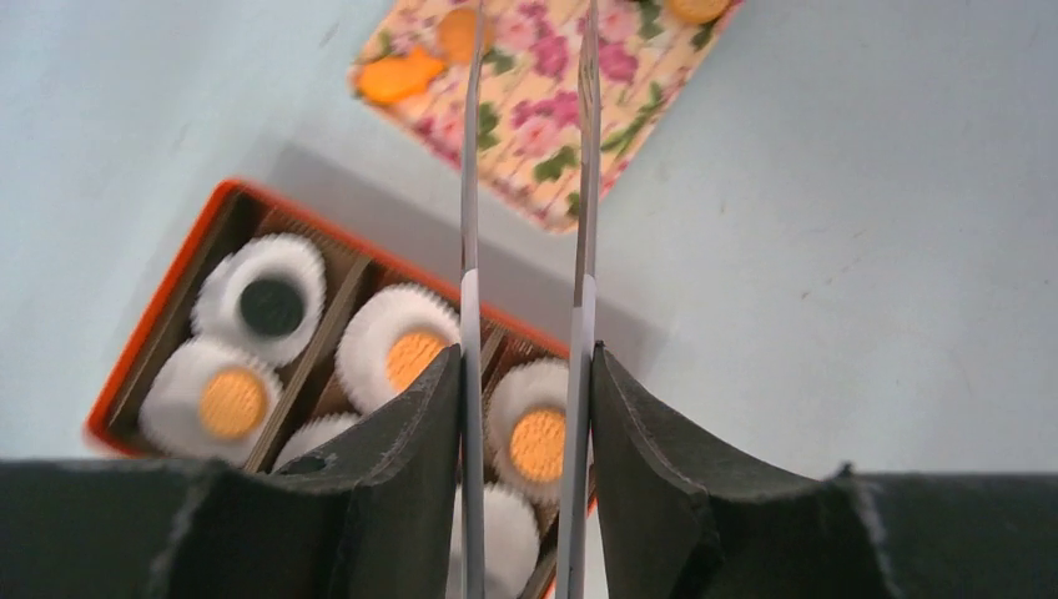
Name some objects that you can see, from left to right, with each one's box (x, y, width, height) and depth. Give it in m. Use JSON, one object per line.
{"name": "orange divided box", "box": [86, 180, 482, 418], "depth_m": 0.388}
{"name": "orange round disc", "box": [198, 367, 70, 72], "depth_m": 0.389}
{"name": "dark green round disc", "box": [240, 277, 66, 61], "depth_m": 0.393}
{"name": "floral patterned board", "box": [348, 0, 394, 232], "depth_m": 0.405}
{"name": "orange fish-shaped piece", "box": [356, 46, 89, 59], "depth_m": 0.394}
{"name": "orange round disc", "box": [437, 7, 57, 57], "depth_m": 0.400}
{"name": "orange round disc", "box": [509, 409, 56, 74], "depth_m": 0.379}

